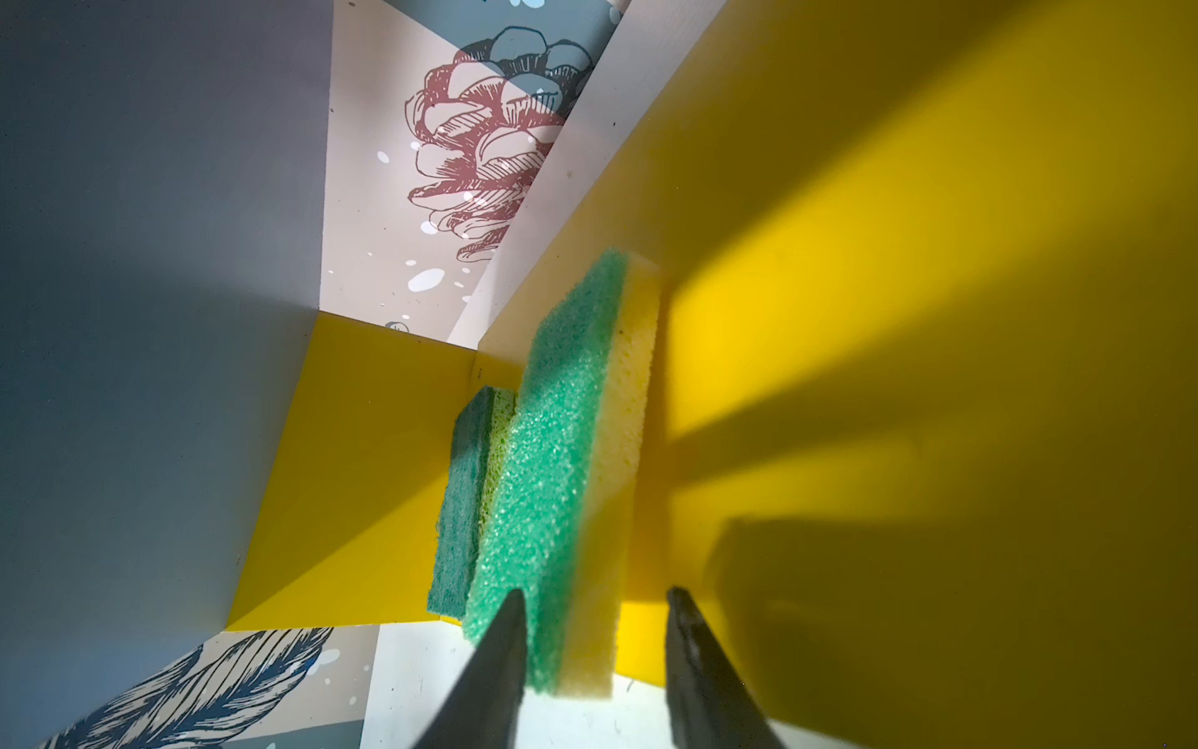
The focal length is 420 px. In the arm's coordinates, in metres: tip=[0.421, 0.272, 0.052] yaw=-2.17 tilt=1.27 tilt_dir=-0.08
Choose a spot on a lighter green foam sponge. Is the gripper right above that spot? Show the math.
Lighter green foam sponge: pixel (555, 537)
Where the gripper would land: (693, 612)
Error right in the picture ≈ -0.016 m
Error up in the picture ≈ 0.016 m
Picture right, in the arm's axes = (cos(yaw), sin(yaw)) = (cos(-2.17), sin(-2.17)) = (-0.564, -0.826)
Picture up, in the arm's axes = (-sin(yaw), cos(yaw)) = (0.826, -0.564)
Move = error right × picture right + error up × picture up = -0.016 × (-0.564, -0.826) + 0.016 × (0.826, -0.564) = (0.022, 0.004) m
Goal = tip + move = (0.421, 0.272) + (0.022, 0.004) = (0.443, 0.276) m
Length of the move = √(0.022² + 0.004²) = 0.022 m
Lined up (within 0.02 m)? 0.022 ≥ 0.02, so no
